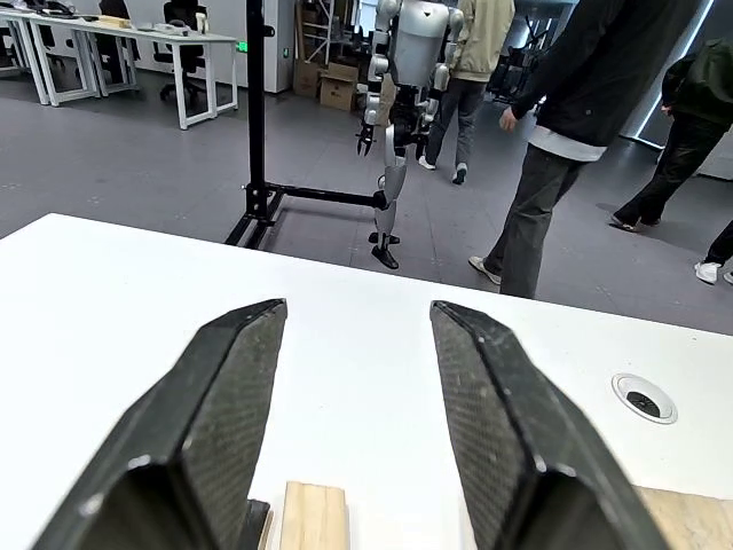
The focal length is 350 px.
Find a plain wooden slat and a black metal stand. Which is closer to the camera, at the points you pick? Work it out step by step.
Plain wooden slat: at (314, 516), depth: about 19.4 cm
Black metal stand: at (263, 195), depth: about 169.8 cm
Depths: 19.4 < 169.8
Closer: plain wooden slat
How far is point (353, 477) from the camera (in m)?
0.238
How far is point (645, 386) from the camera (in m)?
0.356
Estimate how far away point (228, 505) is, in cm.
6.3
